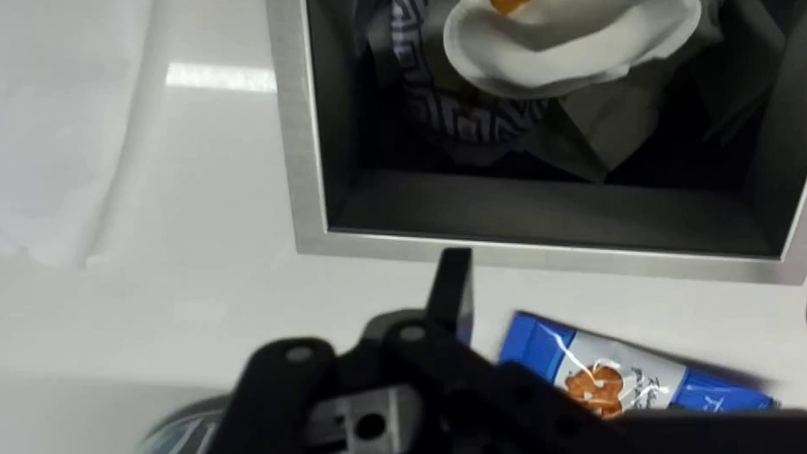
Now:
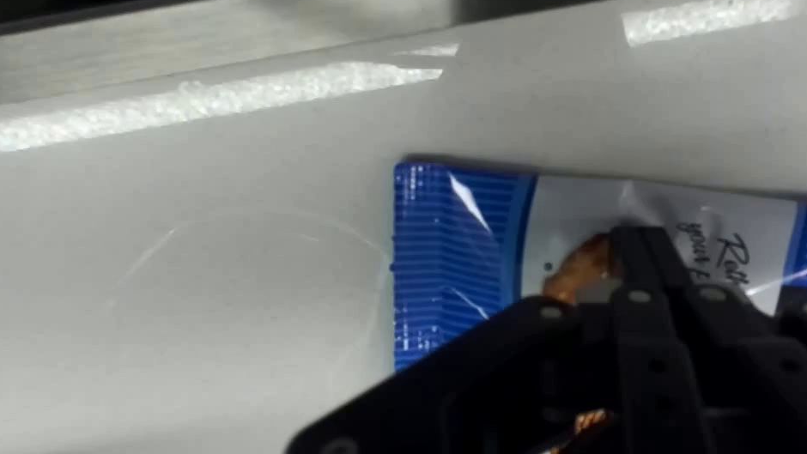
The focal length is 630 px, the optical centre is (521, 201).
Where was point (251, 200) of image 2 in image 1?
hidden
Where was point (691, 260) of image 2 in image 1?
[635, 384]
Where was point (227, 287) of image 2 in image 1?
hidden
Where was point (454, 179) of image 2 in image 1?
[539, 326]
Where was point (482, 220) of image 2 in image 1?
[544, 345]
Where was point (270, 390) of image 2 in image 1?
hidden
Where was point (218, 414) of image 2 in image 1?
hidden
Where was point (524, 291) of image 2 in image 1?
[556, 379]
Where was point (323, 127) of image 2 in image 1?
[485, 293]
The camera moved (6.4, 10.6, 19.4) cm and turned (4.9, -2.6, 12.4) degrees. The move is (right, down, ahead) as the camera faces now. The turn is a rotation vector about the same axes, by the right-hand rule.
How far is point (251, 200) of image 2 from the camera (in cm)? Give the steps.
Match in image 1: hidden, so can't triangulate
Estimated depth: about 17.5 cm
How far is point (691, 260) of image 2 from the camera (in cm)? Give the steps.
Match in image 1: (635, 384)
Lens distortion: small
With the camera's turn undone = (635, 384) rotated by (-4.9, 2.6, -12.4) degrees = (712, 413)
Parallax in y = 413 - 260 = 153 px
Pixels from centre = 413 - 201 = 212 px
Depth = (focal length * move down - pixels from centre * move ahead) / parallax = (630 * 10.6 - 212 * 19.4) / 153 = (6678 - 4112.8) / 153 = 2565.2 / 153 = 16.8 cm
